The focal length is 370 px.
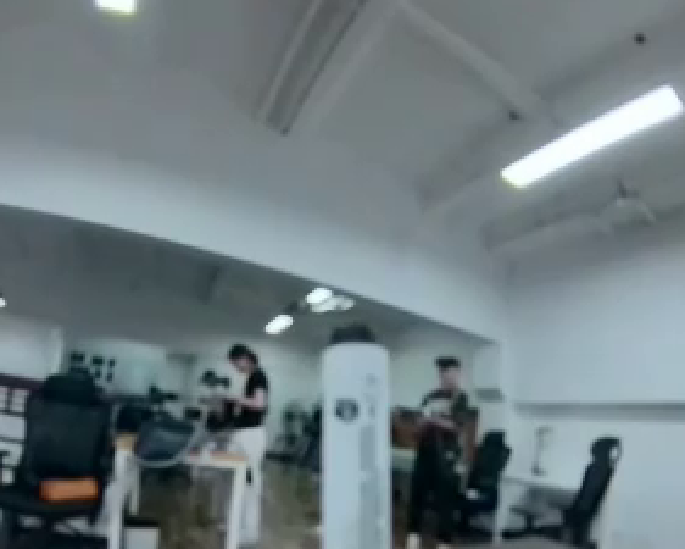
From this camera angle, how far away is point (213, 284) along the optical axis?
5.796m

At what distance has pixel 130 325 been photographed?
560.6cm

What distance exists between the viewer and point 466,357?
4304 millimetres

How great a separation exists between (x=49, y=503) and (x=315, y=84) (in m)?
3.018

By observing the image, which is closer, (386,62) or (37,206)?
(37,206)

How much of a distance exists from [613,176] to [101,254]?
6.791 meters

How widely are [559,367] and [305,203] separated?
2722 millimetres

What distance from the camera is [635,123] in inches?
69.81

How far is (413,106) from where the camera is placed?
288.3 centimetres

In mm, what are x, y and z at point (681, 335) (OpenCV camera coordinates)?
(2610, 295, 2230)

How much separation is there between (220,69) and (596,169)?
3.092 metres

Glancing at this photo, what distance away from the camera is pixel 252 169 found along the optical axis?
2.953 metres

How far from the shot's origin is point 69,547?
1.477 metres

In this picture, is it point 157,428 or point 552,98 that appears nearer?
point 157,428

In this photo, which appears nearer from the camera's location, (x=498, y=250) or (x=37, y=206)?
(x=37, y=206)

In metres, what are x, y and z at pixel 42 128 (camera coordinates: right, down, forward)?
(-2.137, -1.199, 2.321)

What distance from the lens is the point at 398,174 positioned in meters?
3.635

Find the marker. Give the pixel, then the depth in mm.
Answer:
(352, 542), 86 mm
